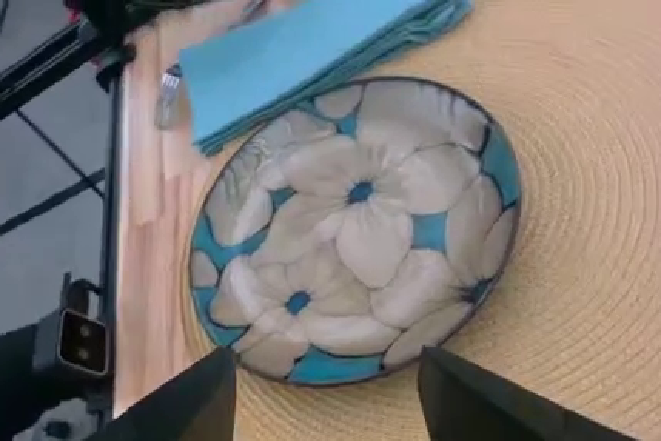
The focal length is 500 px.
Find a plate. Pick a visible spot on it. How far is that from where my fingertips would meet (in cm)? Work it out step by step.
Where the fingertips would meet: at (327, 366), depth: about 10.9 cm
Plate: at (358, 218), depth: about 31.8 cm
Ahead = object depth - fingertip depth = 31.8 - 10.9 = 20.9 cm
Right of the fingertips: about 4.0 cm
Down from the fingertips: about -5.8 cm
Straight-line distance = sqrt(ahead^2 + right^2 + down^2) = sqrt(20.9^2 + 4.0^2 + (-5.8)^2) = 22.1 cm
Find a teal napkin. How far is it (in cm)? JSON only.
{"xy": [268, 63], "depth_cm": 42.0}
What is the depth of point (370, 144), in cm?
33.7
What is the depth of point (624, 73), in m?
0.283
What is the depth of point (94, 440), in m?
0.065
